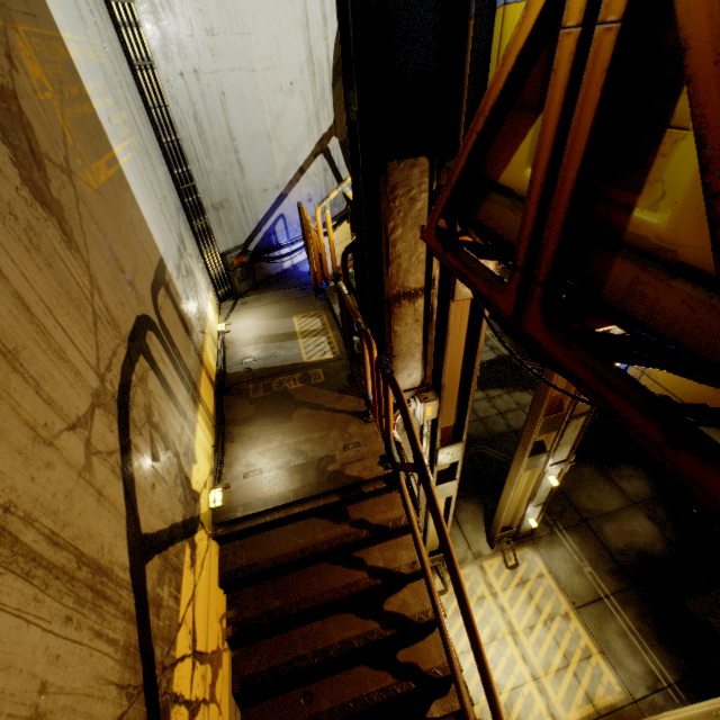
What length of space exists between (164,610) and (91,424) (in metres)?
1.31

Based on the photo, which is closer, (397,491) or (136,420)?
(136,420)

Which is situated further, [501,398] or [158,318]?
[501,398]

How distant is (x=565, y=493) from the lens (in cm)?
961

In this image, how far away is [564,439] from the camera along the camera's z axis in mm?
6395

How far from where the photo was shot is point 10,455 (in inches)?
57.2

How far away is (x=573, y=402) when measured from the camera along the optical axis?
562 cm

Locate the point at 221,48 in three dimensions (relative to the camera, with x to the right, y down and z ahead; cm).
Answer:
(-202, -453, 524)

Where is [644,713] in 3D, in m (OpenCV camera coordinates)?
(5.06, 6.31, 6.42)

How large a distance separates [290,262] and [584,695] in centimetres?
1008

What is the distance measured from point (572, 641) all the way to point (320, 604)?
6.99 meters

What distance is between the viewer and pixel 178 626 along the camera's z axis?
244 centimetres

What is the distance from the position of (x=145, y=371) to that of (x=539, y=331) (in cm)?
283

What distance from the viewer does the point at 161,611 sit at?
228 centimetres

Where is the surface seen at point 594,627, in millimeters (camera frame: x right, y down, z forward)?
(4826, 5497, 7406)

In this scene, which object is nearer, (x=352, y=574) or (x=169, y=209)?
(x=352, y=574)

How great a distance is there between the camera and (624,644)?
716cm

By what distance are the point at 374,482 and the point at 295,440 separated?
3.40 feet

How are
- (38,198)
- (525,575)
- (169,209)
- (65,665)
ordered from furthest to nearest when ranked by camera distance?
(525,575)
(169,209)
(38,198)
(65,665)

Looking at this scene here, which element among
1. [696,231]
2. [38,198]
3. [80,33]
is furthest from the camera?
[80,33]

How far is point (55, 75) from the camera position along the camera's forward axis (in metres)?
2.58

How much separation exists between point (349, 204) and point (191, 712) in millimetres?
8502

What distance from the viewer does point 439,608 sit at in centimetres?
325
